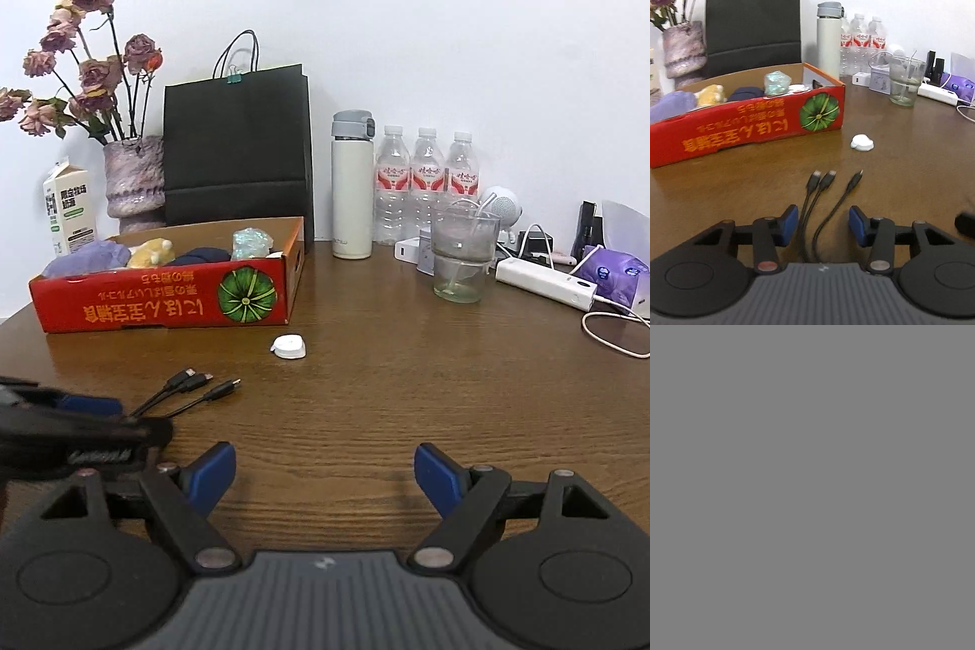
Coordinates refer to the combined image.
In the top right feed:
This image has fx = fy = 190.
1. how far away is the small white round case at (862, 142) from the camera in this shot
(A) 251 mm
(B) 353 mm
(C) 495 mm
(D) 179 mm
(A) 251 mm
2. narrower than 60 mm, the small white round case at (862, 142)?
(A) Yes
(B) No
(A) Yes
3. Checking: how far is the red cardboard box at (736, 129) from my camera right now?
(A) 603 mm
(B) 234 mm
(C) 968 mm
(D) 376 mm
(B) 234 mm
